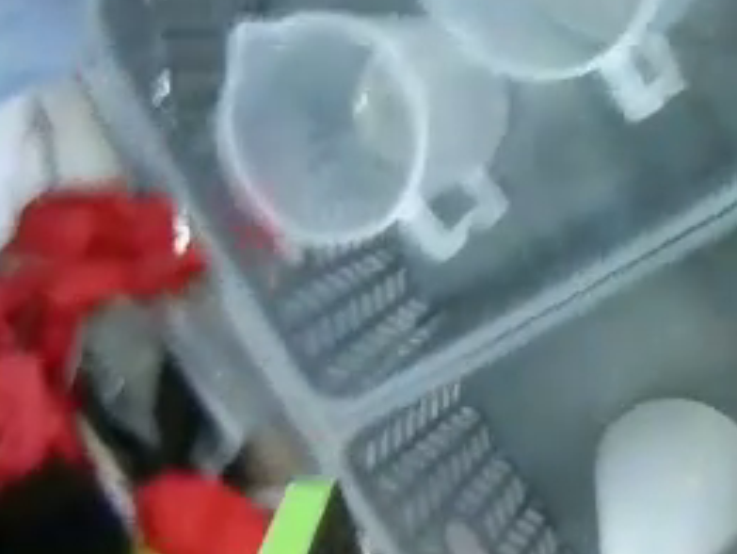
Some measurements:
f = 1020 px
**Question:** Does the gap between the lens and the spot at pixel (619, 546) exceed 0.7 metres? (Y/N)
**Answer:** N

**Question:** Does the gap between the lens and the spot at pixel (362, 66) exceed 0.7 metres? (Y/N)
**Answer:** N

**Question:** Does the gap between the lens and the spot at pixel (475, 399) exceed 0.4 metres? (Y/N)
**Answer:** Y

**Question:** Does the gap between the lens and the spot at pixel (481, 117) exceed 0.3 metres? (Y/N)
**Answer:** Y

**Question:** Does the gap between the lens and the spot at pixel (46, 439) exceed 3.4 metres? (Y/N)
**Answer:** N

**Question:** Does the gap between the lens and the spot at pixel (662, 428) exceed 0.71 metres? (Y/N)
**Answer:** N

